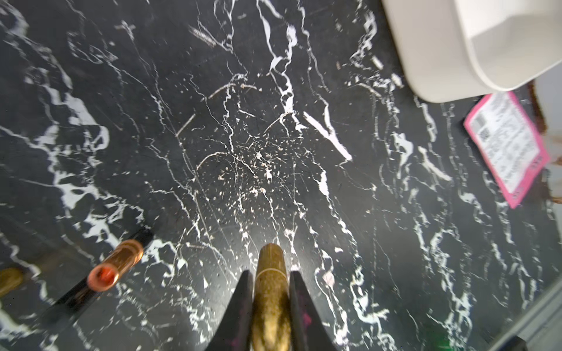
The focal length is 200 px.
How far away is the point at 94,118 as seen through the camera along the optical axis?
0.18 m

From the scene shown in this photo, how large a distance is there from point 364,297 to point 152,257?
25.7cm

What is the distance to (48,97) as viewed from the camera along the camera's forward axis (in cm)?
16.9

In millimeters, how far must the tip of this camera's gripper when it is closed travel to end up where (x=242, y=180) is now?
128

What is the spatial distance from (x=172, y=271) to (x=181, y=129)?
134 millimetres

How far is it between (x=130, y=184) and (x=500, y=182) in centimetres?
49.9

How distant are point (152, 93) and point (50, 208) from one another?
130 millimetres

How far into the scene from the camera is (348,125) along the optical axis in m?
0.24

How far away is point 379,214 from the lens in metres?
0.26

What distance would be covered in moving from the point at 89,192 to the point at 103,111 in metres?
0.07

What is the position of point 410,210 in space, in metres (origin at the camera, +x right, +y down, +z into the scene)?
(0.185, 0.049, 0.267)

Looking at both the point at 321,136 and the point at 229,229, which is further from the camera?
the point at 321,136

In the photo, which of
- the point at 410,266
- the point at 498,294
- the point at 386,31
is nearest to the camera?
the point at 386,31

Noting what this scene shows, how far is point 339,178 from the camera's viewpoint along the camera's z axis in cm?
23.9

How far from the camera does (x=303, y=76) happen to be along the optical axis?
0.22 m

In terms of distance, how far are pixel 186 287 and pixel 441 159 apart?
0.36 meters

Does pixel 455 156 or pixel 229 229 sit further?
pixel 455 156

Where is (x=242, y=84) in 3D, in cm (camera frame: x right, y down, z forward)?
(-3.4, -8.6, 20.7)

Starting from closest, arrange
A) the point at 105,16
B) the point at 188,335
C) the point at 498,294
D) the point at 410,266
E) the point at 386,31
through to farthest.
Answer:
the point at 105,16 < the point at 188,335 < the point at 386,31 < the point at 410,266 < the point at 498,294

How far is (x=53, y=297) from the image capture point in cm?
17.6

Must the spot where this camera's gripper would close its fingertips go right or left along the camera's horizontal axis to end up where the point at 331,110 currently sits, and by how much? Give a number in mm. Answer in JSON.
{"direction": "right", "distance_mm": 67}

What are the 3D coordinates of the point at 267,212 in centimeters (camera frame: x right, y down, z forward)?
(-0.8, 4.3, 21.9)

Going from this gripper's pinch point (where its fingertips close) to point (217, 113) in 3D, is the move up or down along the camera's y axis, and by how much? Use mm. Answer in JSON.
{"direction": "up", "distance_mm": 106}

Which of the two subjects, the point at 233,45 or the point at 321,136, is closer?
the point at 233,45

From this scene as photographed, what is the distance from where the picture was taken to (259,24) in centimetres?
20.9

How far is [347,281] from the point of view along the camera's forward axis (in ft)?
0.81

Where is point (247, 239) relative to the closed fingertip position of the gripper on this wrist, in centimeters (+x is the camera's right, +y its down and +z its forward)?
(-3.0, 2.0, 12.0)
